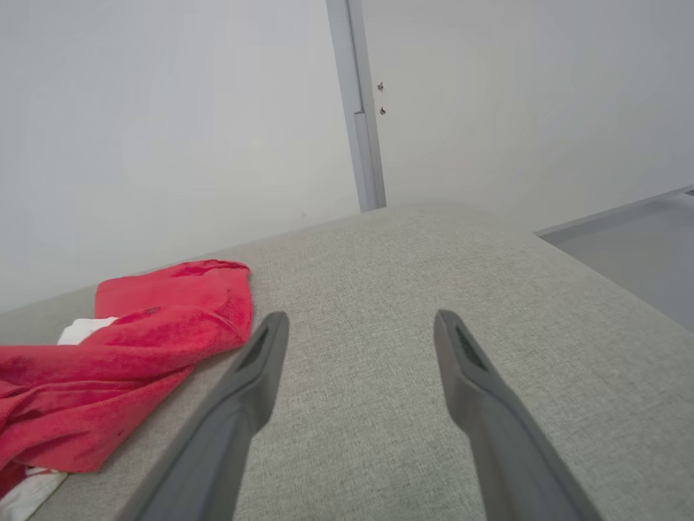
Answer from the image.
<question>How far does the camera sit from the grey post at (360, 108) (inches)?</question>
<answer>Maybe 25.3 inches.</answer>
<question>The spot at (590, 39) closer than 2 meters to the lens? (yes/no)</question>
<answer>yes</answer>
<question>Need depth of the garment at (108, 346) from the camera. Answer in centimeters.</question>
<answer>It's about 21.2 centimeters away.</answer>
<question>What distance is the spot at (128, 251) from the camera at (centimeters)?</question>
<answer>Depth: 57.4 centimeters.</answer>
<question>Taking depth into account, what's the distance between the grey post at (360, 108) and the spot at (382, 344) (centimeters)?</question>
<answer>That's roughly 51.2 centimeters.</answer>
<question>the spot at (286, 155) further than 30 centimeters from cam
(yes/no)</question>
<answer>yes</answer>
